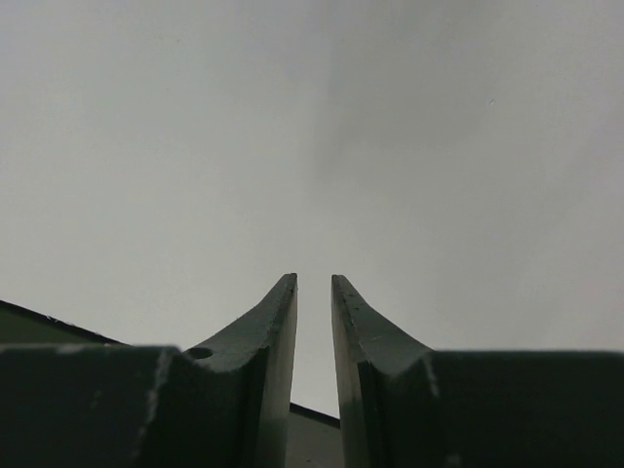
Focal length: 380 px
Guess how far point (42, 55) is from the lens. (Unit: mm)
207 mm from the camera.
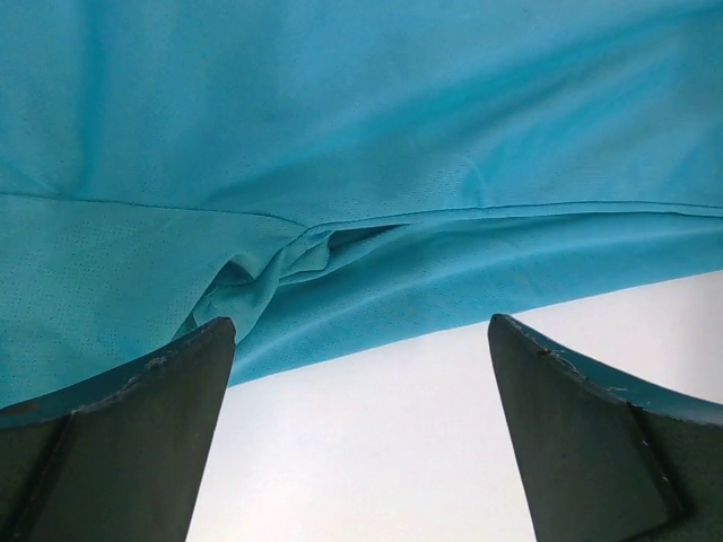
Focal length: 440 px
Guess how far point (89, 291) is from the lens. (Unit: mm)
179 mm from the camera.
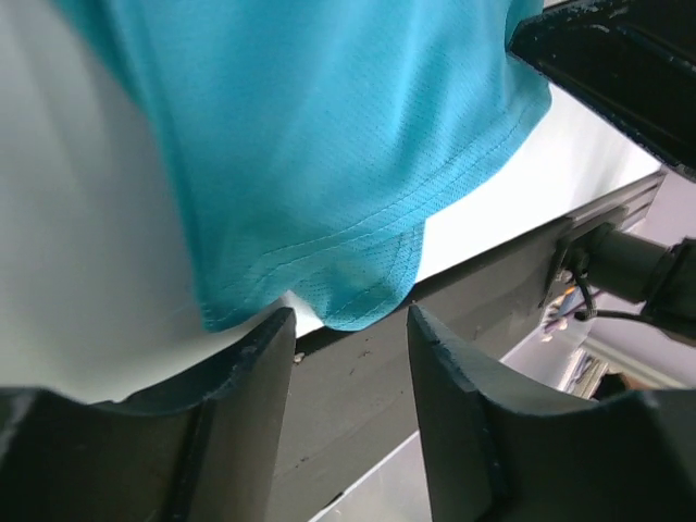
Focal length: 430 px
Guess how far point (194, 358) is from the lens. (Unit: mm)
129 mm from the camera.
